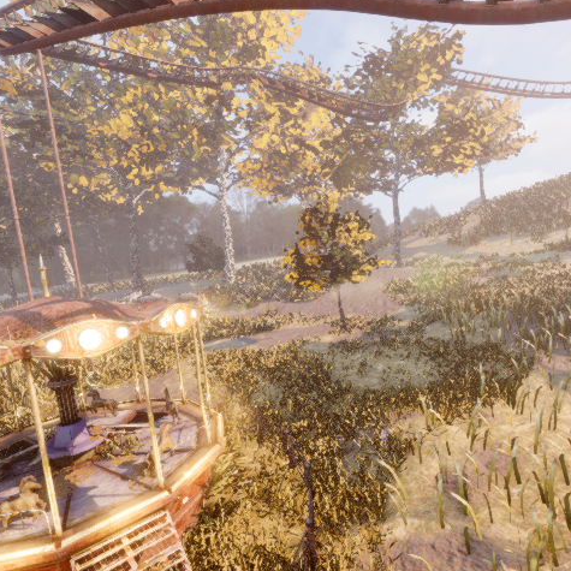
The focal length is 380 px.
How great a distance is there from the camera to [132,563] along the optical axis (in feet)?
22.3

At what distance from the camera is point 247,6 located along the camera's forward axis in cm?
969

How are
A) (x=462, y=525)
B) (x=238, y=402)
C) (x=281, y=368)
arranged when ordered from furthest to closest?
(x=281, y=368) > (x=238, y=402) > (x=462, y=525)

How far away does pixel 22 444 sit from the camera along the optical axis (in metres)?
11.9

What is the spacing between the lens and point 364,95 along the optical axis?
33.6 m

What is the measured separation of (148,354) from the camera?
21441mm

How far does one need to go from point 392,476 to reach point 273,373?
27.3ft

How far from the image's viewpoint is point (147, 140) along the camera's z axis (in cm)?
3863

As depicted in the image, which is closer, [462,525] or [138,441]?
[462,525]

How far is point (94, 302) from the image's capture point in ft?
31.6

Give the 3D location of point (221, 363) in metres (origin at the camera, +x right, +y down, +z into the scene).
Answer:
(-3.05, 3.78, 18.22)

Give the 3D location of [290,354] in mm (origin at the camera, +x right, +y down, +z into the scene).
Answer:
(231, 3396, 18666)

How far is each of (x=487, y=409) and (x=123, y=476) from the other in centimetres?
1040

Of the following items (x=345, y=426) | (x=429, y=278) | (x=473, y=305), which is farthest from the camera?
(x=429, y=278)

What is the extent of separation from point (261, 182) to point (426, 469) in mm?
39022

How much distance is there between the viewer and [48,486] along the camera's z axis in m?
6.61

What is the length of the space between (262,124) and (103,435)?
41.8 m

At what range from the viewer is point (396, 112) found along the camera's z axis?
3259cm

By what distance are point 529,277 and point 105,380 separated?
24.6 metres

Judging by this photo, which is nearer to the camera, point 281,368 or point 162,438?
point 162,438

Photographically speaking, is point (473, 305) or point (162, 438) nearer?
point (162, 438)

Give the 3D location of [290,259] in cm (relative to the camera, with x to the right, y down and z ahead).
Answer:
(27, -145, 2209)

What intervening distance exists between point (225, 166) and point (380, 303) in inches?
1110
